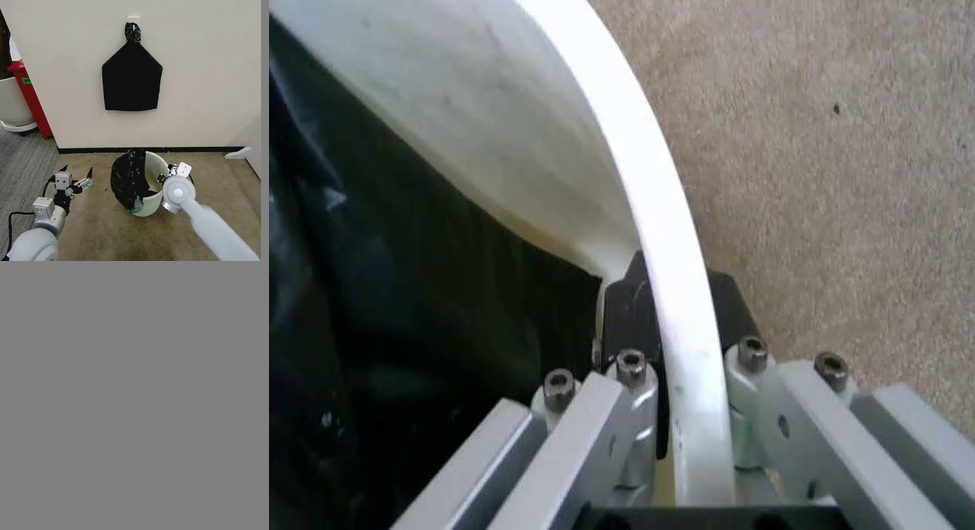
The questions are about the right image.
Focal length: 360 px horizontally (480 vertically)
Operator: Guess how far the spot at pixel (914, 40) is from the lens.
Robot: Close to 0.343 meters.
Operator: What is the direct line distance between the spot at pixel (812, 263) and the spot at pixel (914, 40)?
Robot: About 0.194 meters.
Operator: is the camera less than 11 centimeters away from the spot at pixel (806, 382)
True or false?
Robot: True.
